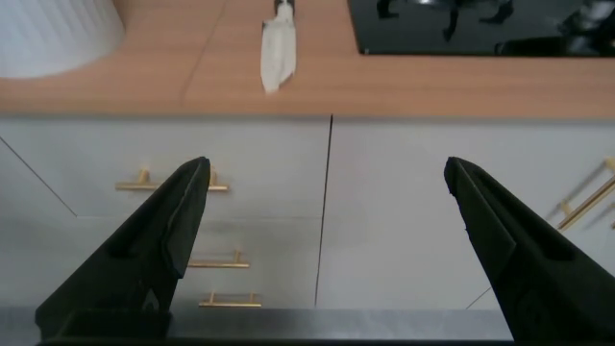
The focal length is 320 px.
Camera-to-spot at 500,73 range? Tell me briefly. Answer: I'd estimate 0.387 metres.
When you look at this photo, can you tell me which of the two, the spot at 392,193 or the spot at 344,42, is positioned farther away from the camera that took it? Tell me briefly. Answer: The spot at 392,193 is further.
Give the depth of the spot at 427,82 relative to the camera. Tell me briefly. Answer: That's 0.370 metres.
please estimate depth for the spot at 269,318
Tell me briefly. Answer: 0.937 metres, roughly.
